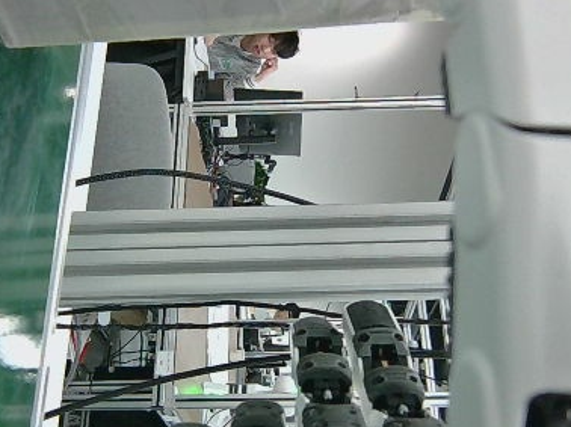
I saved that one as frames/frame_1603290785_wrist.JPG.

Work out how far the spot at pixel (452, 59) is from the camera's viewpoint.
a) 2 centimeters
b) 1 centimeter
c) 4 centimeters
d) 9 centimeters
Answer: d)
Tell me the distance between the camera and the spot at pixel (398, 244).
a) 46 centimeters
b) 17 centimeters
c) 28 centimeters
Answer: a)
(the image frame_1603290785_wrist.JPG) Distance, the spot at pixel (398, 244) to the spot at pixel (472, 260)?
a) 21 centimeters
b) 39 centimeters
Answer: b)
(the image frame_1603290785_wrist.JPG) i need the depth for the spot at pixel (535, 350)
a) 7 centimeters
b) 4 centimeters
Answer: a)
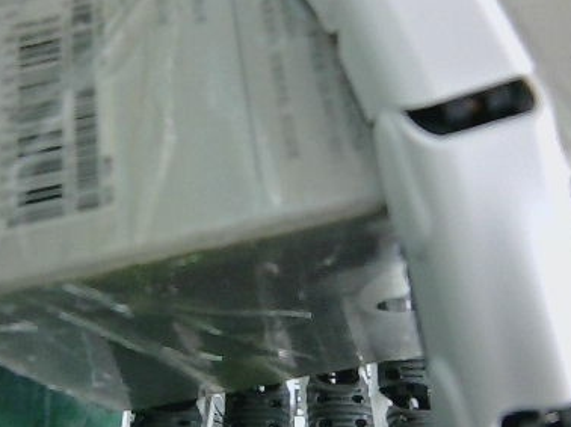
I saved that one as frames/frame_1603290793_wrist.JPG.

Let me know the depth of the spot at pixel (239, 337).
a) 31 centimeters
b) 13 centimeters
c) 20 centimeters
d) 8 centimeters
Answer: b)
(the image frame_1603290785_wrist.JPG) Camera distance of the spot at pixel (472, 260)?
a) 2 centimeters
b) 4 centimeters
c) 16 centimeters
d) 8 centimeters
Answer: d)
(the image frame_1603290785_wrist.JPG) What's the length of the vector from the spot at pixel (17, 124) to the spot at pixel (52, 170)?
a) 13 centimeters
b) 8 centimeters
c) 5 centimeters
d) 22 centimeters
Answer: c)
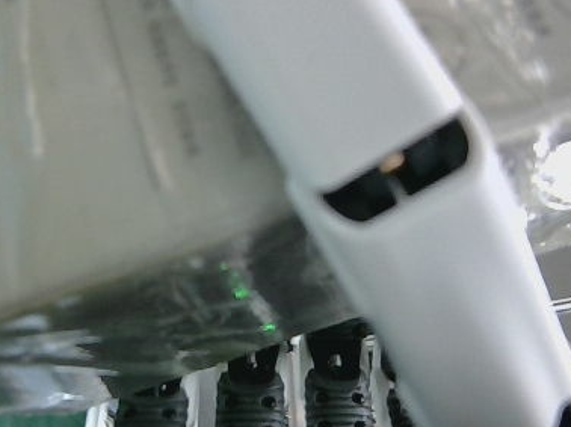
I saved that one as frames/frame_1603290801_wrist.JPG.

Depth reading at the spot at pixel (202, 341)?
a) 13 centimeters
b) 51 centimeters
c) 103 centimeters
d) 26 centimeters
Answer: a)
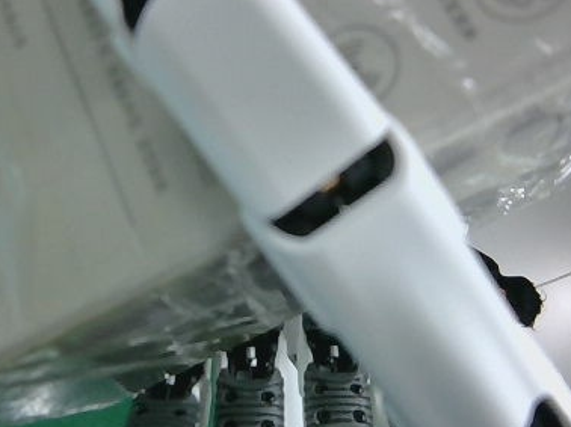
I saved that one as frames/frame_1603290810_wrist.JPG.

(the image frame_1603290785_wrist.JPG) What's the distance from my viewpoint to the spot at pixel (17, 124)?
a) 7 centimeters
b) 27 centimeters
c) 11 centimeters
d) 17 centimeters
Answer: b)
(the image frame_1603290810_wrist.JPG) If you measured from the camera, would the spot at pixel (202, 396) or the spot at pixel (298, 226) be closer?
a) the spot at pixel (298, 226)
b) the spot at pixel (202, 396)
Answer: a)
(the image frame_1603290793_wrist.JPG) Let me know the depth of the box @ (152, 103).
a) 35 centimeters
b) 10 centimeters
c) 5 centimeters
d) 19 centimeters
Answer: b)
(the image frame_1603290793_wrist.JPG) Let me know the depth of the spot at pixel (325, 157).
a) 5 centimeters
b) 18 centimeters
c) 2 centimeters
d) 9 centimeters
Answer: d)
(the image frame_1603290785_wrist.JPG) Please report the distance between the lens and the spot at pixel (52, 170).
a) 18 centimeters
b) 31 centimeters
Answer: b)
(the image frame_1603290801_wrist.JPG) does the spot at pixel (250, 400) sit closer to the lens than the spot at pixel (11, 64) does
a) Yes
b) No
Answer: b)
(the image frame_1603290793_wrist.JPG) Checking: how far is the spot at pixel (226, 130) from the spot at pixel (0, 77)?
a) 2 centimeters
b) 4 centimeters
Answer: b)
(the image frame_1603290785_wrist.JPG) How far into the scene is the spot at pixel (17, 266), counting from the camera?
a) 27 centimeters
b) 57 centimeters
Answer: a)
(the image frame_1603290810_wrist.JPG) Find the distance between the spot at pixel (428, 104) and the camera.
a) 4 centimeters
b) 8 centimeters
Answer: b)
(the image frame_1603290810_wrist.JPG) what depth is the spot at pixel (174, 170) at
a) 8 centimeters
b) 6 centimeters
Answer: a)
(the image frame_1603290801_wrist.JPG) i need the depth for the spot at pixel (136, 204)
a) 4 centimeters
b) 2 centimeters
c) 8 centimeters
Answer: c)
